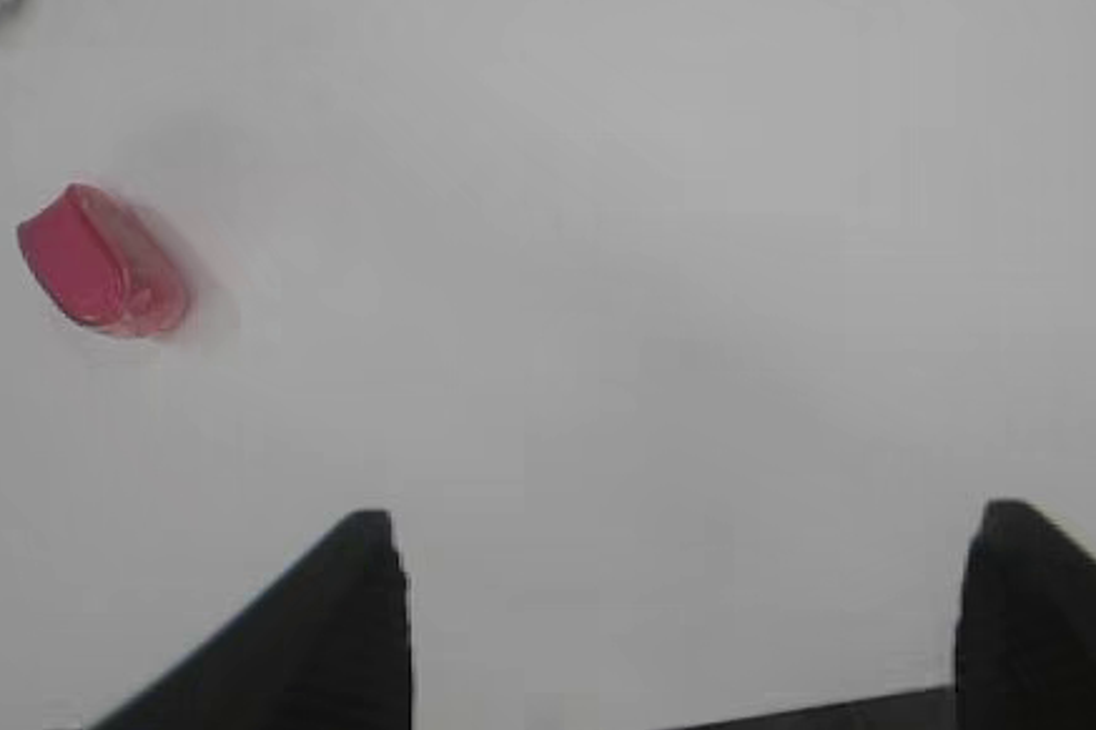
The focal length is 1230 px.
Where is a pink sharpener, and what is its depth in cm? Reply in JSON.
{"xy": [104, 257], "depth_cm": 29.2}
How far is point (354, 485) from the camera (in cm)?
32.5
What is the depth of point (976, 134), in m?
0.333
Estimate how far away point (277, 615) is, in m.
0.094
